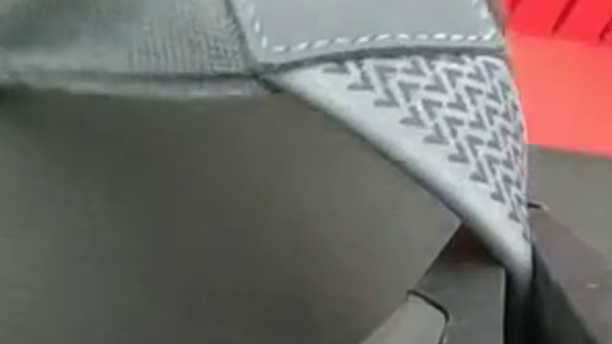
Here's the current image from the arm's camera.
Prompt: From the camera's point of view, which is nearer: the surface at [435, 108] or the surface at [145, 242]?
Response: The surface at [435, 108]

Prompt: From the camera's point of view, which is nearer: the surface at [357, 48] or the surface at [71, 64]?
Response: The surface at [357, 48]

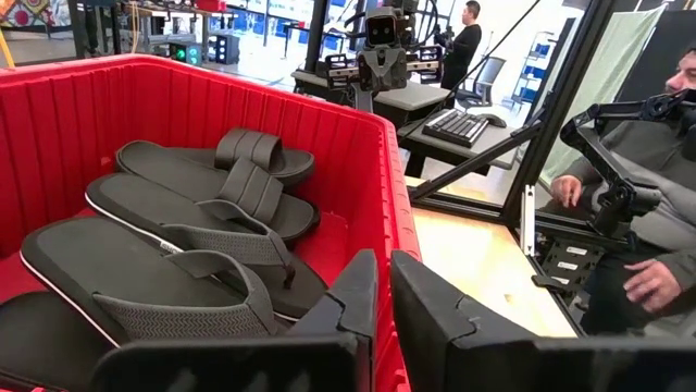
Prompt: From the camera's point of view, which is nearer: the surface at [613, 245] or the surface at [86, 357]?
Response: The surface at [86, 357]

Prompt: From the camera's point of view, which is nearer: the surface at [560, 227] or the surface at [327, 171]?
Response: The surface at [327, 171]

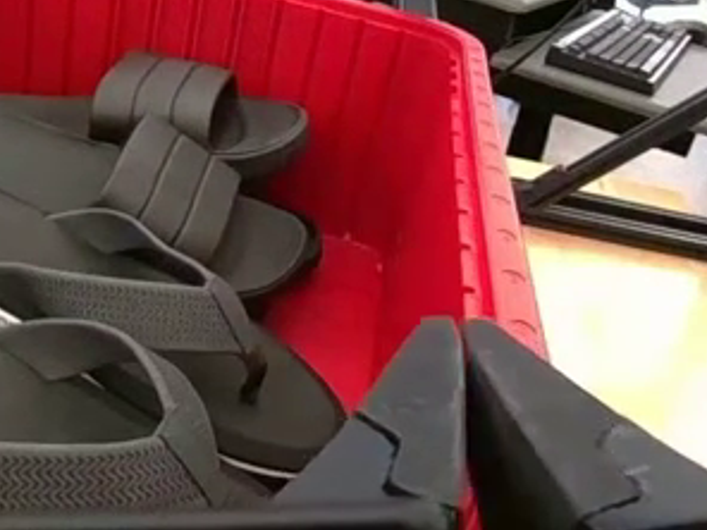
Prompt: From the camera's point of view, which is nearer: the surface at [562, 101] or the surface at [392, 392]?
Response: The surface at [392, 392]

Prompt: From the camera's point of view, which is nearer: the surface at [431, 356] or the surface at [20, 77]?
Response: The surface at [431, 356]

